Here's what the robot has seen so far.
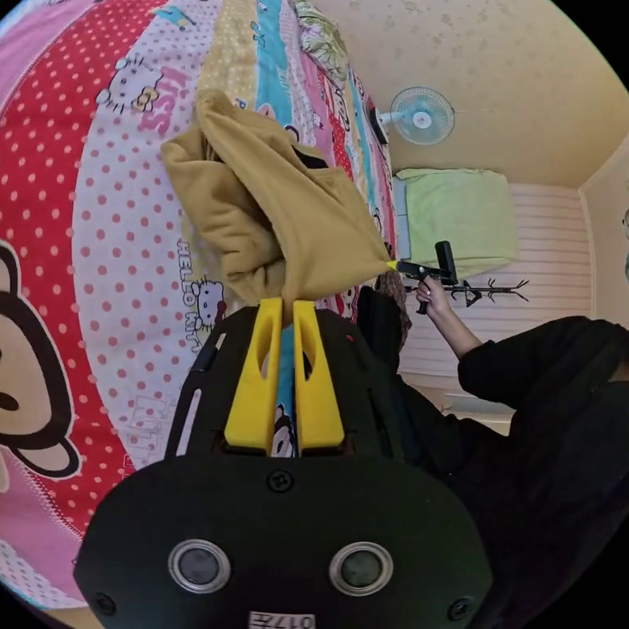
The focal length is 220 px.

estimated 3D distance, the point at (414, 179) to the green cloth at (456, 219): 0.48 metres
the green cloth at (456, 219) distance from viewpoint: 1.53 metres
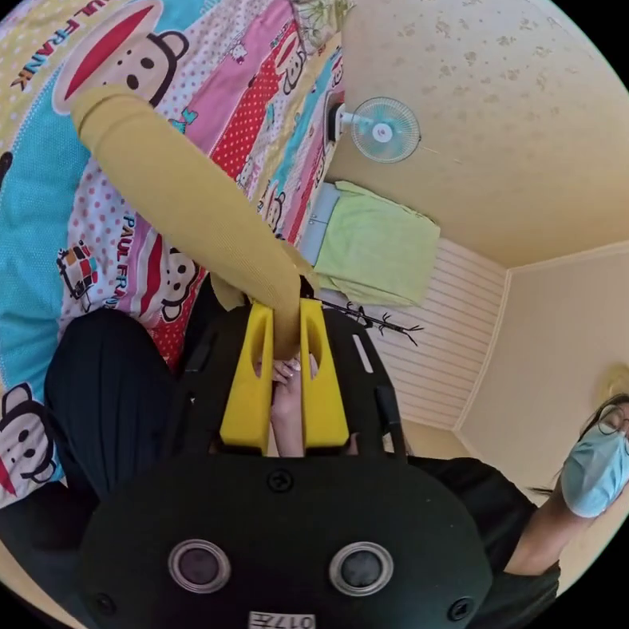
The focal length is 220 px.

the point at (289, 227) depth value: 0.80 metres
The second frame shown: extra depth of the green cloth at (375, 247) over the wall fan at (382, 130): 0.99 metres
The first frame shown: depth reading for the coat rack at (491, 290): 1.61 metres
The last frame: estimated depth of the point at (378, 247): 1.73 metres
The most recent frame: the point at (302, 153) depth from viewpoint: 0.65 metres
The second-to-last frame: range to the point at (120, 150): 0.10 metres
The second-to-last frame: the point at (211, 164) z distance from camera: 0.15 metres
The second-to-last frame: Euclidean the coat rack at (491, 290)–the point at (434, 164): 1.15 metres
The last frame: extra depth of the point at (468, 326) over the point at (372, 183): 0.48 metres
